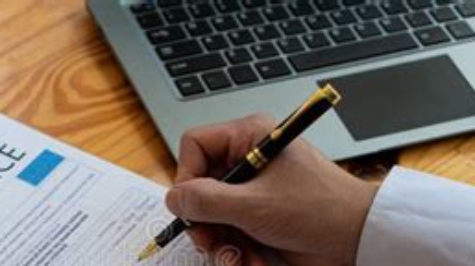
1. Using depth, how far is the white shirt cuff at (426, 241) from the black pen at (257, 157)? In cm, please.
About 10.6 centimeters, straight-line.
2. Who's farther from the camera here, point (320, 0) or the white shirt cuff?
Point (320, 0), it's more distant.
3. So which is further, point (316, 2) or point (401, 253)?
Point (316, 2) is deeper.
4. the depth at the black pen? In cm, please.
Maybe 101.0 centimeters.
